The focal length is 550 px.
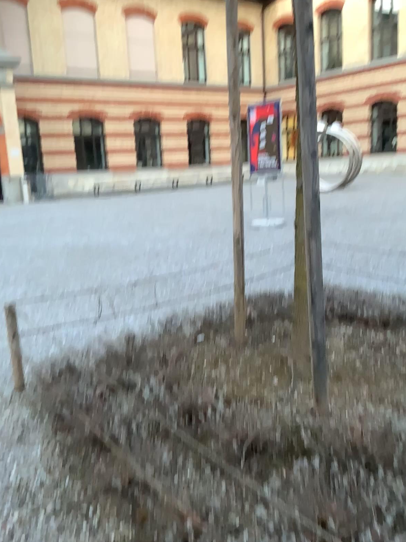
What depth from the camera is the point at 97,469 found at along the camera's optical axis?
2.59m

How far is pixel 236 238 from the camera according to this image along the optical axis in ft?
12.1

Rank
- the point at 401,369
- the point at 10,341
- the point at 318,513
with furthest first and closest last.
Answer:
the point at 10,341
the point at 401,369
the point at 318,513

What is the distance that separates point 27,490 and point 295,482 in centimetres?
124

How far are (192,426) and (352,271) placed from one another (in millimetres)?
2711

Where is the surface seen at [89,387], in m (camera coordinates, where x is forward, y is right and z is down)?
(3.04, -0.63, 0.64)

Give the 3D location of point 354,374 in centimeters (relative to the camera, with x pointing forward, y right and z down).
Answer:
(308, 86, 59)

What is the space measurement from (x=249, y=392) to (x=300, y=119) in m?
1.49

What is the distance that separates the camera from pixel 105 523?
88.2 inches

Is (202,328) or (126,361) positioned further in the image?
(202,328)

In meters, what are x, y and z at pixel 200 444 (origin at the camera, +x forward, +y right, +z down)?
(2.55, -0.01, 0.81)

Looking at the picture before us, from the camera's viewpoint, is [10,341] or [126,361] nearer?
[126,361]

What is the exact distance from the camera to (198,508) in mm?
2165

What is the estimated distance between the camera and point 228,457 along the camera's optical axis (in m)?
2.46

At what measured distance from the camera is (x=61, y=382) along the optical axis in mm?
3182

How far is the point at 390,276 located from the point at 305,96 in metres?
2.28

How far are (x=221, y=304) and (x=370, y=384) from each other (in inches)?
57.6

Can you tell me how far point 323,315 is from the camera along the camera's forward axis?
3819mm

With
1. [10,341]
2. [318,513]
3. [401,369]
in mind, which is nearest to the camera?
[318,513]

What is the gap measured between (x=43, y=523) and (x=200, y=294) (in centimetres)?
235

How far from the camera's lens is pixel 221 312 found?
157 inches

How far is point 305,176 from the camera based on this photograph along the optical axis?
2.98 metres
